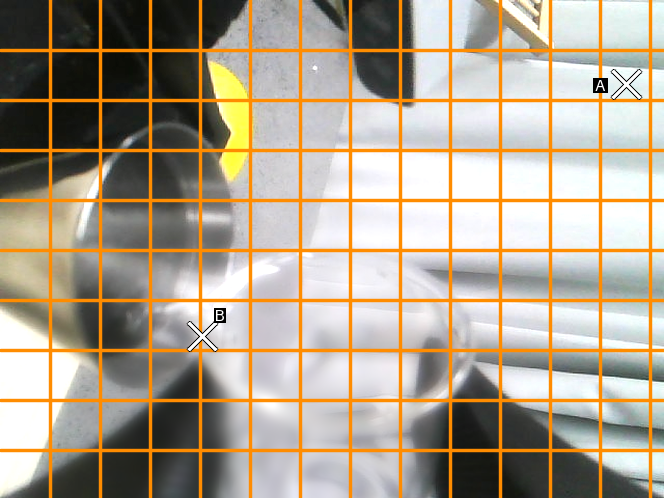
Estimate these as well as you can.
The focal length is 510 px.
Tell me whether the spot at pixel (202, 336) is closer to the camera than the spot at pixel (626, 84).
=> Yes
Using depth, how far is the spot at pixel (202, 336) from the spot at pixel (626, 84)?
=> ~71.5 cm
